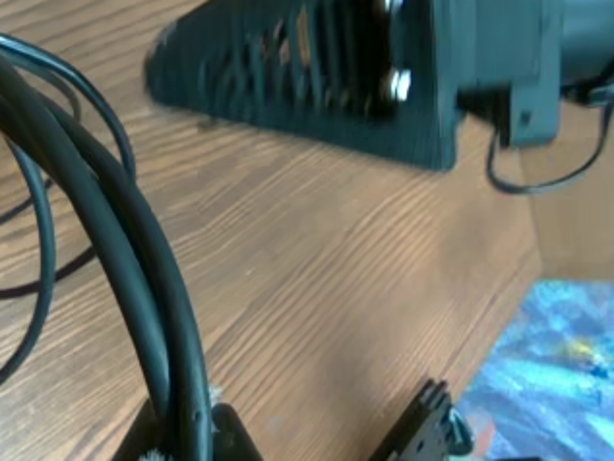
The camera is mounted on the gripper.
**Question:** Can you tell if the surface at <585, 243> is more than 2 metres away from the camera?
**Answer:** no

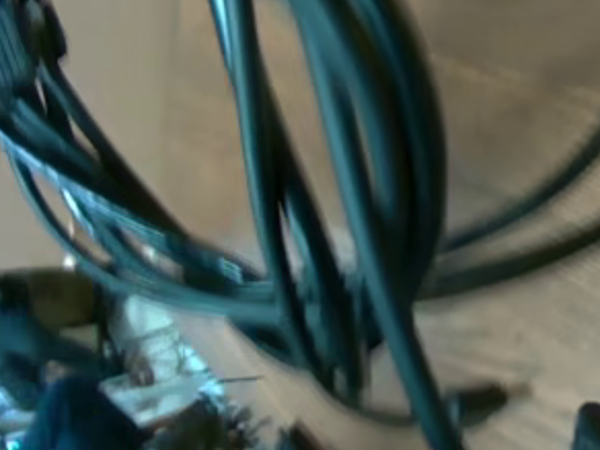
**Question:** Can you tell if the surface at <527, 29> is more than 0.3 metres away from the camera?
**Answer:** yes

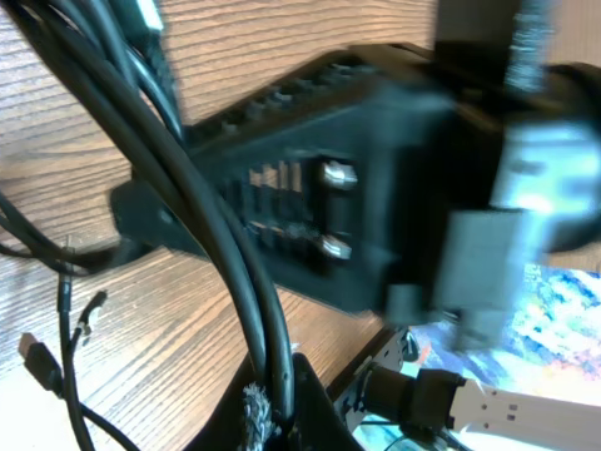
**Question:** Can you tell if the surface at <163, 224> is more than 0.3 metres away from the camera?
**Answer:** no

